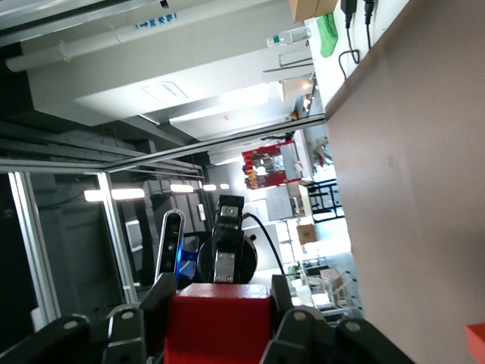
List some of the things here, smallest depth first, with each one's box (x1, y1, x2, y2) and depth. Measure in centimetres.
1. green cloth: [317, 14, 338, 58], 99.5 cm
2. clear plastic bottle: [267, 26, 311, 47], 136.2 cm

